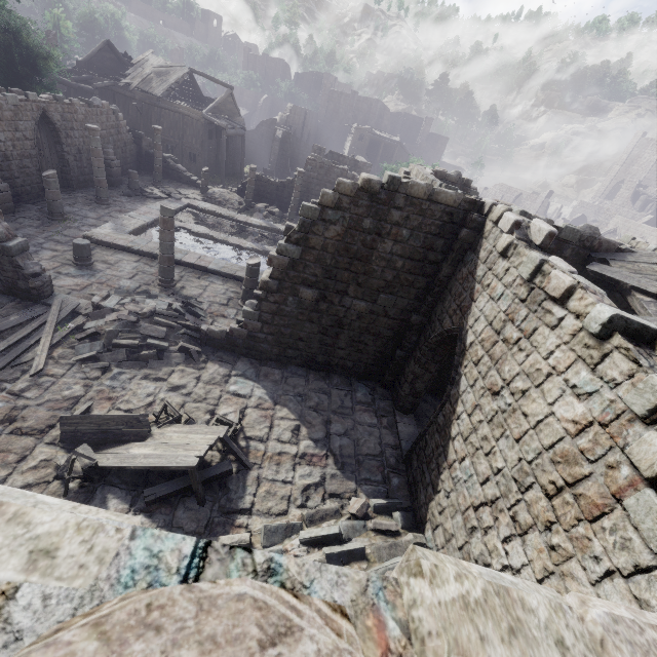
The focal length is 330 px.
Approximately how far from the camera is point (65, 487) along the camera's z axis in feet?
21.7

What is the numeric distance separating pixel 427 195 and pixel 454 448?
20.6ft

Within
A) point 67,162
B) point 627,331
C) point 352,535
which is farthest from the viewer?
point 67,162

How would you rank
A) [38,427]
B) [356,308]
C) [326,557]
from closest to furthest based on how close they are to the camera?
1. [326,557]
2. [38,427]
3. [356,308]

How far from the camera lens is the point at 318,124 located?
2402 inches

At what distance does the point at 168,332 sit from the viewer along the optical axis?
36.2 feet

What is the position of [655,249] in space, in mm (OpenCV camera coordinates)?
(13561, -3257, 13625)

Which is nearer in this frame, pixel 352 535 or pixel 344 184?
pixel 352 535

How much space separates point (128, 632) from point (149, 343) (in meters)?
11.0

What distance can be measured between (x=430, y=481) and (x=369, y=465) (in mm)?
1870

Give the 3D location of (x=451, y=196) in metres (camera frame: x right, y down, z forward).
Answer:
(3.21, -3.45, 8.59)

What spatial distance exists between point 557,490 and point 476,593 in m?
4.86

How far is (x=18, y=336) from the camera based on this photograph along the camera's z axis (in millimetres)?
9531

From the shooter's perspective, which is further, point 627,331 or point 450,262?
point 450,262

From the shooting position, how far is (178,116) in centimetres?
3173

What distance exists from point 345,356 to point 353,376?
0.96m

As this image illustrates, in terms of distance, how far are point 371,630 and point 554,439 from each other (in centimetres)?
518

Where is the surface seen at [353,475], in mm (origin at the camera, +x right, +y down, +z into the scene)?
(679, 3980, 8875)

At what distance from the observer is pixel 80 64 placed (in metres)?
31.8

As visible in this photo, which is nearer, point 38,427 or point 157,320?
point 38,427

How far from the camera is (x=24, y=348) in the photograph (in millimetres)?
9250

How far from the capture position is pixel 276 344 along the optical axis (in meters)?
11.5

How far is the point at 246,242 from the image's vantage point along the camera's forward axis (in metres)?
21.1
